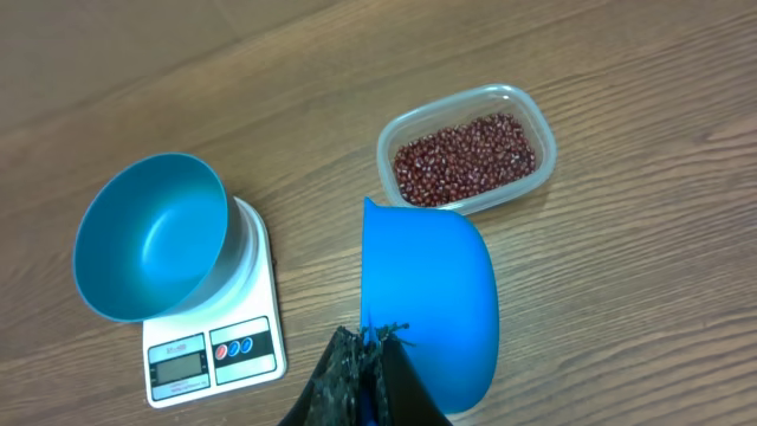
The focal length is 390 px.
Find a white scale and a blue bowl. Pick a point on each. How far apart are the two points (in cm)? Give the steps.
White scale: at (211, 344), depth ~ 39.8 cm
Blue bowl: at (159, 237), depth ~ 43.1 cm
Offset across the image ~ 13.2 cm
Depth offset = 43.1 - 39.8 = 3.3 cm
Total distance = sqrt(offset across the image**2 + depth offset**2) = sqrt(13.2**2 + 3.3**2) = 13.6 cm
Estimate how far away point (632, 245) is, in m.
0.37
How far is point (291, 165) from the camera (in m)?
0.48
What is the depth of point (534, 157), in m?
0.37
